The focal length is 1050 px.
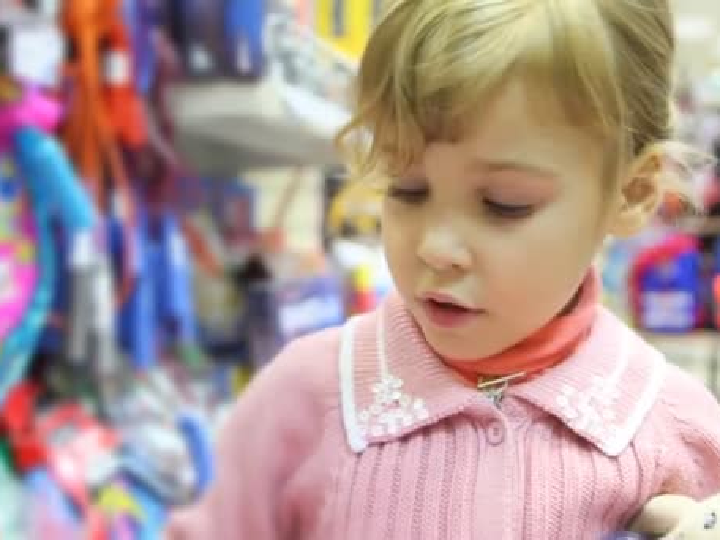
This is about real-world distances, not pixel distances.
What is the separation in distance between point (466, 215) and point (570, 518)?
178mm

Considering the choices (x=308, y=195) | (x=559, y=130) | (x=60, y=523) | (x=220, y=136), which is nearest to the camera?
(x=559, y=130)

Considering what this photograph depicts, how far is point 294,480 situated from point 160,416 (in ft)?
2.43

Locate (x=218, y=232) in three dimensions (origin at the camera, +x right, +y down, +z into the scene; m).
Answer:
(-0.21, -0.05, 1.55)

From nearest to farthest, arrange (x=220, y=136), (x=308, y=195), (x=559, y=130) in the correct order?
(x=559, y=130) < (x=220, y=136) < (x=308, y=195)

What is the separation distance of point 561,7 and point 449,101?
0.08m

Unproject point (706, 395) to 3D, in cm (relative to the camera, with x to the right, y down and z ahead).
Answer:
(21, 8, 64)

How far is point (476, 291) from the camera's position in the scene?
56 centimetres

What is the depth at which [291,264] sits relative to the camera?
1553mm

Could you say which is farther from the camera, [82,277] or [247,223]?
[247,223]

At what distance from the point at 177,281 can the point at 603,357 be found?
752 mm

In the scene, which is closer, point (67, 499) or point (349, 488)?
point (349, 488)

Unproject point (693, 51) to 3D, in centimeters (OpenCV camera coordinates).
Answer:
(103, -68, 322)

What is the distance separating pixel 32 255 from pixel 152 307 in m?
0.19

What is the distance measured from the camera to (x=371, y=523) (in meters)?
0.59

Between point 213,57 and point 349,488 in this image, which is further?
point 213,57

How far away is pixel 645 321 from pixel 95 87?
7.00 feet

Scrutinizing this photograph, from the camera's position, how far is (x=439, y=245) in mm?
550

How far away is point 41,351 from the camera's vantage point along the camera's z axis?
1.22 m

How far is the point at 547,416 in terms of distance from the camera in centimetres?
60

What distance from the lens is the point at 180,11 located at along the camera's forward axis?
1244 mm

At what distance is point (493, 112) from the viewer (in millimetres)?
540

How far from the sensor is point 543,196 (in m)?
0.56
